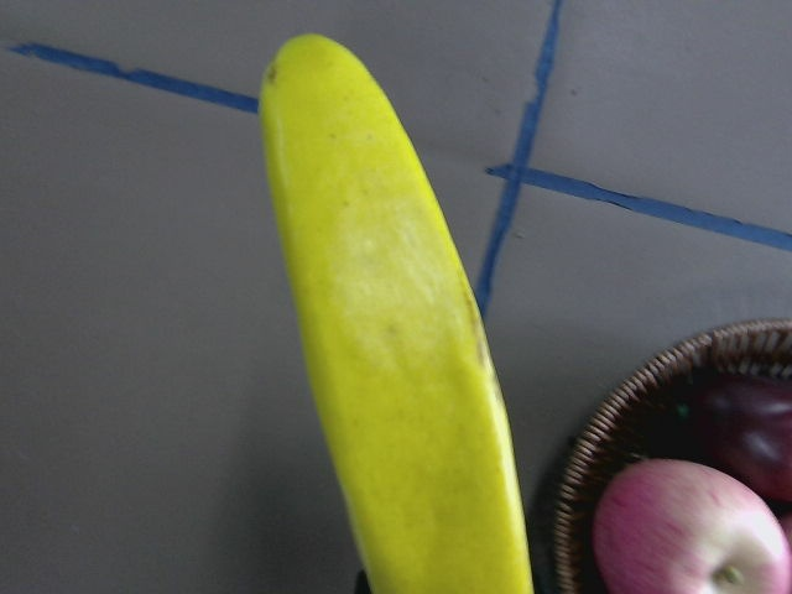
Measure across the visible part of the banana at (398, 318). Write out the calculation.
Physical span ≈ 3.9 cm
Endpoints: (303, 344), (473, 298)
Apparent span = √((473 − 303)² + (344 − 298)²) = 176 px
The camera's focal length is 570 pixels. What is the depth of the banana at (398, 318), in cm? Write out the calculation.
Distance = focal length × physical span / apparent span = 570 × 3.9 / 176 = 12.6 cm
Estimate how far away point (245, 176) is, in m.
0.375
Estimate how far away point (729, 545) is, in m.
0.250
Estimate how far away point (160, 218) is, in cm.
37.9
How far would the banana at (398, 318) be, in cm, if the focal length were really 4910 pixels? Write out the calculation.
Distance = focal length × physical span / apparent span = 4910 × 3.9 / 176 = 108.8 cm
